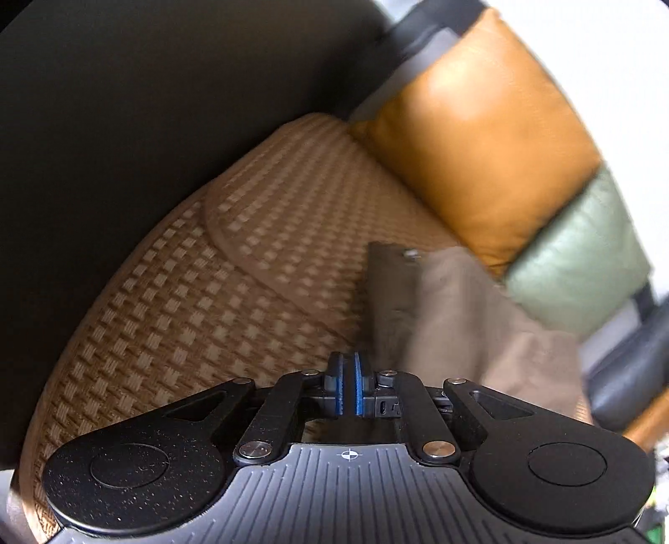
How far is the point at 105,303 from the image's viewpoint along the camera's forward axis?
131 mm

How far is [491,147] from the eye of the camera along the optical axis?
17.51 inches

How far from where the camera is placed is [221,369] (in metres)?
0.159

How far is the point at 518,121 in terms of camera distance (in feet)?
1.364

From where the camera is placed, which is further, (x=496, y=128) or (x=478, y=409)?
(x=496, y=128)

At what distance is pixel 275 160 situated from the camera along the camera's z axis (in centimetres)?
29.7

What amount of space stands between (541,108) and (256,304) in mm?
557

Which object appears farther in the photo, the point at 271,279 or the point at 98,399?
the point at 271,279

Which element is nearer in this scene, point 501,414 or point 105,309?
point 501,414

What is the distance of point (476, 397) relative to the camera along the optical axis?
83mm

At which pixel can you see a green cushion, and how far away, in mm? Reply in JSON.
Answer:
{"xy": [581, 255], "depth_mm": 551}

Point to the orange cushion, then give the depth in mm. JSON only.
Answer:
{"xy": [480, 138], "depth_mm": 440}

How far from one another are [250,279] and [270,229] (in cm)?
5.2

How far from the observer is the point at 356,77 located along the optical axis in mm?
499

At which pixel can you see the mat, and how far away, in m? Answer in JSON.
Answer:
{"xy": [250, 260], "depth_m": 0.210}

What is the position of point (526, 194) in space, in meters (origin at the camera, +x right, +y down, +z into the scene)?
(0.331, -0.165, 0.476)

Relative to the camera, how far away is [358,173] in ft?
1.333

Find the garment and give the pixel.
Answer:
(460,317)

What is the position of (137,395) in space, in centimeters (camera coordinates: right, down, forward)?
(-10.1, 5.4, 12.1)

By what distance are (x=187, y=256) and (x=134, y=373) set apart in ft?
0.270

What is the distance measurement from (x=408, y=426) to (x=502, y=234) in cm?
55.6
